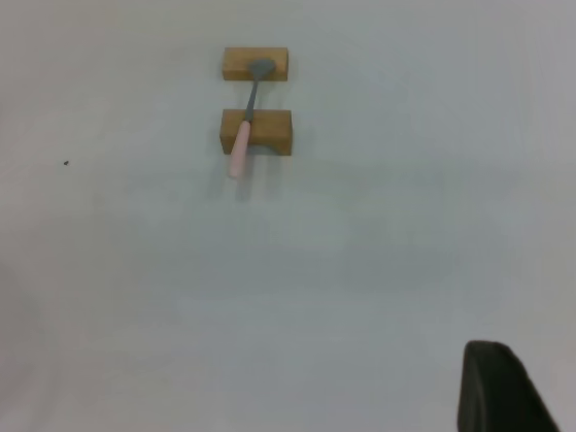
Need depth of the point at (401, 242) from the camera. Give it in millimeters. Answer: 516 mm, roughly.
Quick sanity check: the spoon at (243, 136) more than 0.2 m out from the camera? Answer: Yes.
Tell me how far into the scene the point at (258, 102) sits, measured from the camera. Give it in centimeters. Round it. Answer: Somewhere near 60 cm.
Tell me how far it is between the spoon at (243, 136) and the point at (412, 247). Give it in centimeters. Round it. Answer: About 17 cm apart.
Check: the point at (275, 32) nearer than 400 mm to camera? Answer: No.
